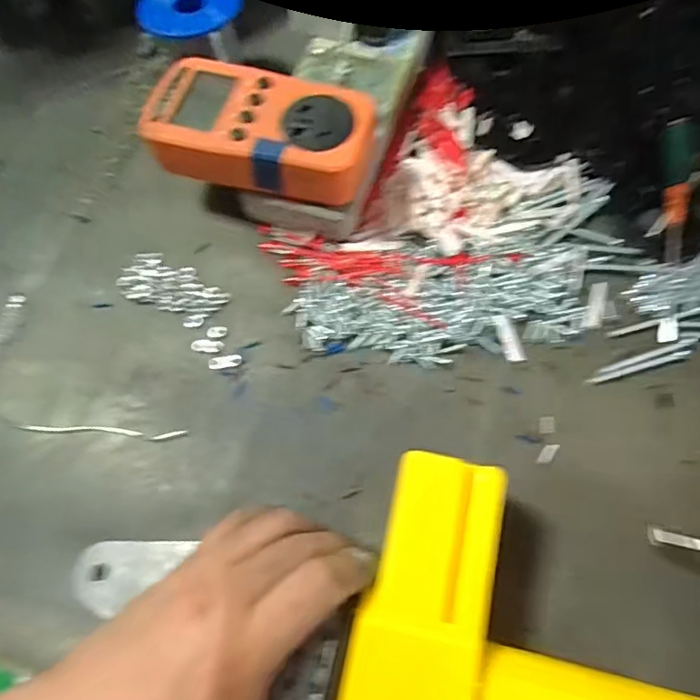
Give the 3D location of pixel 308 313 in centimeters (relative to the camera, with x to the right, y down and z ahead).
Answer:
(-2.5, -2.3, 31.4)

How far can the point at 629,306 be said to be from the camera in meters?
0.31

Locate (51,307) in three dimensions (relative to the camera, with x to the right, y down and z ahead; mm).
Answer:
(-192, -27, 329)

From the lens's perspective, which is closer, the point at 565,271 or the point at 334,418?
the point at 334,418

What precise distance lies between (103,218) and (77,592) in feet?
0.79

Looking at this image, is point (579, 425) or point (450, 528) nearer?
point (450, 528)

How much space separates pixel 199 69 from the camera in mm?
323

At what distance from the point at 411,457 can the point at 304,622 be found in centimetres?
7.6

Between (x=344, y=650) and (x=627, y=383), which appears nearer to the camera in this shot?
(x=344, y=650)

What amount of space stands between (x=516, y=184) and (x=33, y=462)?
347 mm

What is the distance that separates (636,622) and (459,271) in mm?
207

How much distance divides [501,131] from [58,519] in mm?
385

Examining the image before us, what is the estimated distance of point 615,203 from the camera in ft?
1.14

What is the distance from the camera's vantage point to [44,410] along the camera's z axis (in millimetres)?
299

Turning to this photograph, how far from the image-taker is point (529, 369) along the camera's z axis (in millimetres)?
297

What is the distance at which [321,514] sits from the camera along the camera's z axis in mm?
265

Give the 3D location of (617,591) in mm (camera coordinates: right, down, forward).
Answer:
(128, 115, 245)

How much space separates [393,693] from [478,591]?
4.9 centimetres

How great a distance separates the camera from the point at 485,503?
0.705 ft

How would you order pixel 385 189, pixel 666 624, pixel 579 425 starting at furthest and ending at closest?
pixel 385 189
pixel 579 425
pixel 666 624

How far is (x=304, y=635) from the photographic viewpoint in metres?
0.19

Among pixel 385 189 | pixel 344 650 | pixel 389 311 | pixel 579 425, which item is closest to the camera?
pixel 344 650

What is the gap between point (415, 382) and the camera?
0.29 metres
